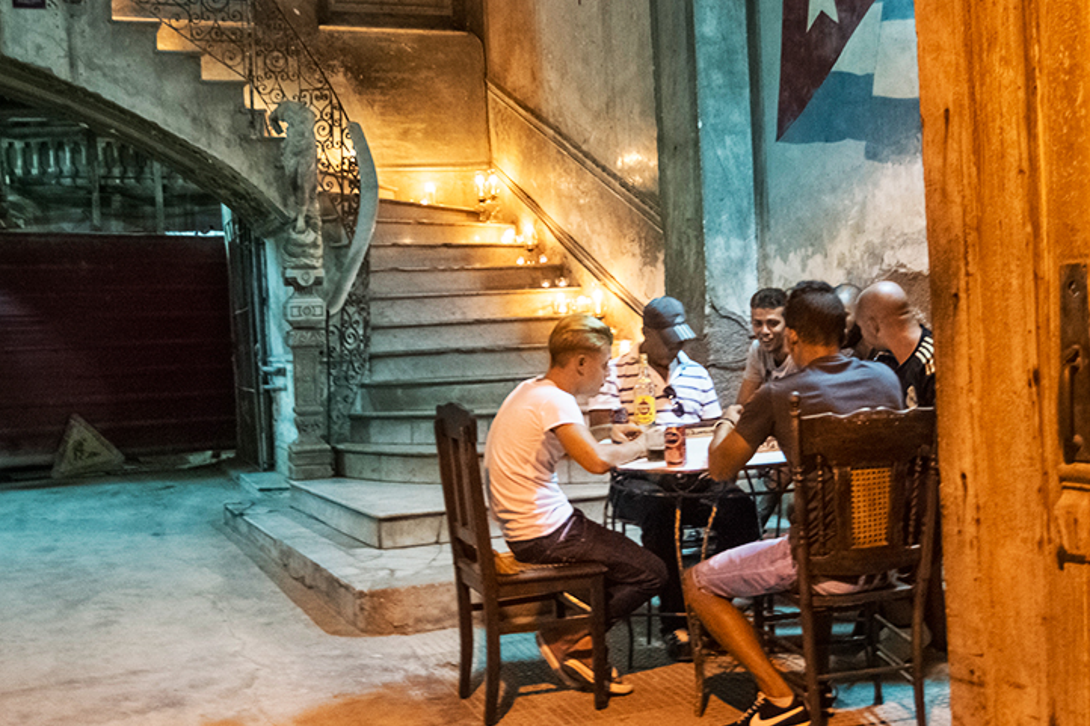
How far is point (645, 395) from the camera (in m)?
4.613
